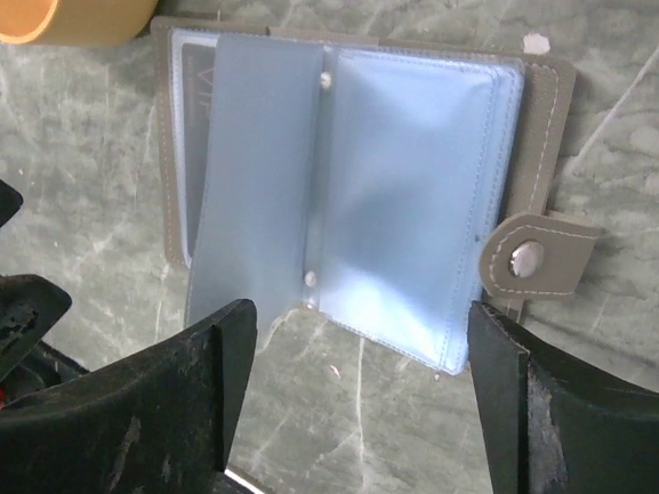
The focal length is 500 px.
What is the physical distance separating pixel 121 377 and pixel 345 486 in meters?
0.161

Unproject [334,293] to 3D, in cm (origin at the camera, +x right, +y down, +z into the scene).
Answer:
(0.2, 1.8, 19.0)

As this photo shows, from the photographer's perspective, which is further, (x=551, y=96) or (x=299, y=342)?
(x=299, y=342)

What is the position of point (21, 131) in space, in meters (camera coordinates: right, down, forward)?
(-0.167, -0.063, 0.287)

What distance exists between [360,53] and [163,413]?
118mm

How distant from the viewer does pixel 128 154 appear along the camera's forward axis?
0.241m

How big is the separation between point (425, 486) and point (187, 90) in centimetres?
18.3

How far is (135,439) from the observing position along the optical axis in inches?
3.35

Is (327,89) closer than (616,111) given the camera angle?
No

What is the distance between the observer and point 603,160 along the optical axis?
0.128m

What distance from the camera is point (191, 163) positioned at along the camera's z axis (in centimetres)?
20.5

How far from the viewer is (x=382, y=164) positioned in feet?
0.525

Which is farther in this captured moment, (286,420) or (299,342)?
(286,420)

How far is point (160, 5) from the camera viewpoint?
0.203m

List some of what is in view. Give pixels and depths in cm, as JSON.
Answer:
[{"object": "card holder", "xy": [401, 176], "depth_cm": 15.6}]

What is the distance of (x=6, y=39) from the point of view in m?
0.188

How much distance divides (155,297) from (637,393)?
23.2 centimetres

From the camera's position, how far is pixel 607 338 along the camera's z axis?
5.53 inches
